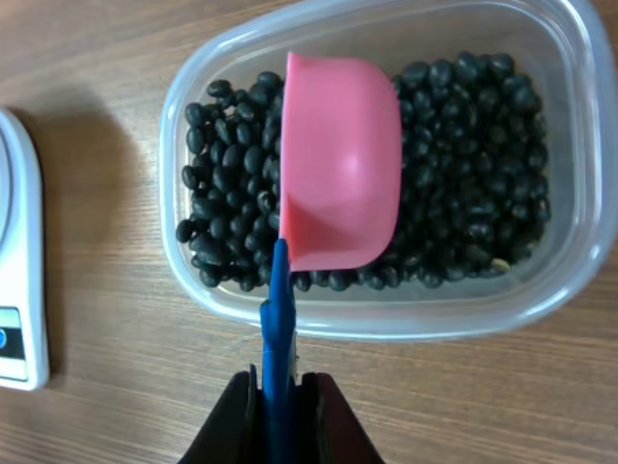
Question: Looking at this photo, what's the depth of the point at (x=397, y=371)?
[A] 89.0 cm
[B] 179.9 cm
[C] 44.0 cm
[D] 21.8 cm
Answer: [D]

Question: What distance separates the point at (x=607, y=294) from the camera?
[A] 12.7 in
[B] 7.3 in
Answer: [B]

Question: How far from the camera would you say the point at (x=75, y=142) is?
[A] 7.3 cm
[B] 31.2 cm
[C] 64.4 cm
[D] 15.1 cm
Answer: [B]

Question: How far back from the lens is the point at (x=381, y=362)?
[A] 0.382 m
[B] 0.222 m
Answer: [B]

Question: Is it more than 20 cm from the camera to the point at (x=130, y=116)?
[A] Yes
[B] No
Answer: [A]

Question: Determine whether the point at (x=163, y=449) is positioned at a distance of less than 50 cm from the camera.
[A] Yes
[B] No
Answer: [A]

